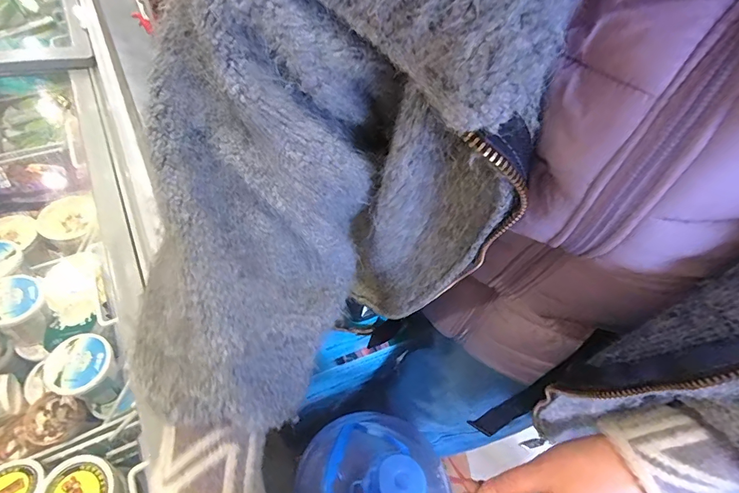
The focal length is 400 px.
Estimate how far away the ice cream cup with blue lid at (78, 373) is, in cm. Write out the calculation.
Endpoints: (42, 376), (122, 377)
Actual size ≈ 9.7 cm
Size in pixels = √((122 − 42)² + (377 − 376)²) = 80 px
Distance from the camera = focal length × actual size ÷ size in pixels = 400 × 9.7 ÷ 80 = 48.5 cm
